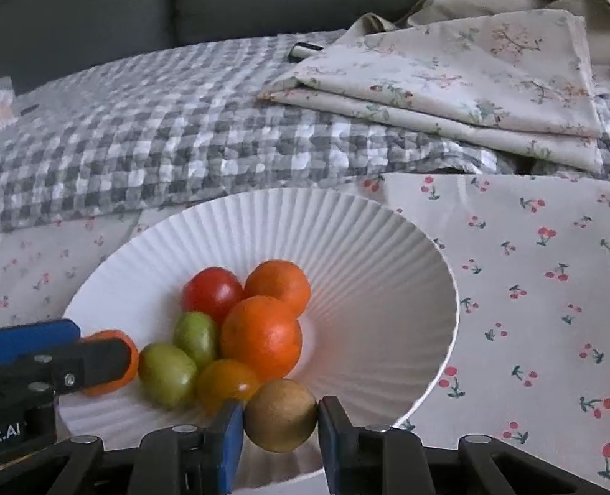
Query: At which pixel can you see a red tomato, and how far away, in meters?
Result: column 211, row 293, 0.243 m
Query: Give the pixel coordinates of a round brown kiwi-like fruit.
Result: column 282, row 415
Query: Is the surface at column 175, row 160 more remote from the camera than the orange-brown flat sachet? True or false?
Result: orange-brown flat sachet not visible
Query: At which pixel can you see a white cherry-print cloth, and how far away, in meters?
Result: column 562, row 303, 0.230 m
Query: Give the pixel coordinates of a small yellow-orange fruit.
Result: column 227, row 383
